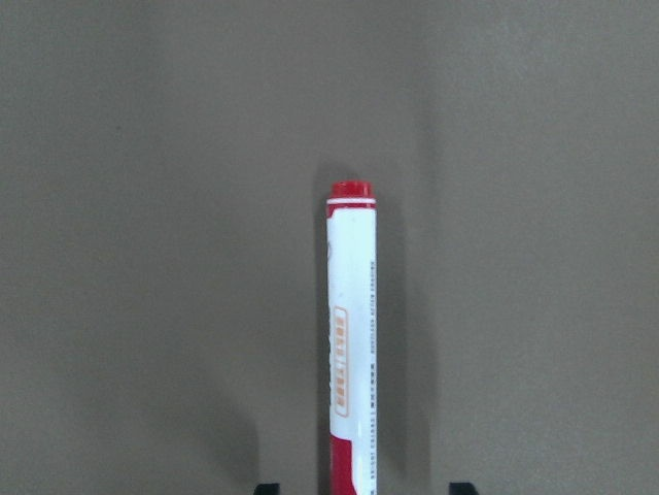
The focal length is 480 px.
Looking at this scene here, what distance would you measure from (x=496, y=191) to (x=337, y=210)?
0.182 feet

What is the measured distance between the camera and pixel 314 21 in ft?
0.519

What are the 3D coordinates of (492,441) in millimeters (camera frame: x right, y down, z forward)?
(54, 64, 159)

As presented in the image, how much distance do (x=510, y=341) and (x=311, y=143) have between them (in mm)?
93

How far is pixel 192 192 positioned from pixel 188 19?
0.057 meters

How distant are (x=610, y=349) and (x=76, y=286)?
0.178 metres

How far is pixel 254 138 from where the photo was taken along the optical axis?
0.518ft

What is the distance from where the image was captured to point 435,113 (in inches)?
6.26

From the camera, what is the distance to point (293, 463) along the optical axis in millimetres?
159

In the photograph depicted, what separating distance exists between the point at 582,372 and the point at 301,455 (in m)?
0.098

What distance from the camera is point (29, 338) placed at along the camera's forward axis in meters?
0.158

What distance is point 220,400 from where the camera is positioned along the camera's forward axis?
0.158m

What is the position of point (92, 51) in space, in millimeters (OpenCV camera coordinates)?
(-78, -65, 157)

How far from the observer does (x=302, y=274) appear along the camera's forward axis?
6.24 inches

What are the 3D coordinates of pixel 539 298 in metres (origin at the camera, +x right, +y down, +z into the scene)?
(0.070, 0.016, 0.159)

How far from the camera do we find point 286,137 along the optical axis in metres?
0.158

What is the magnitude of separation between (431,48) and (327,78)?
36mm

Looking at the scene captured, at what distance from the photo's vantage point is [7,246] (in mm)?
157
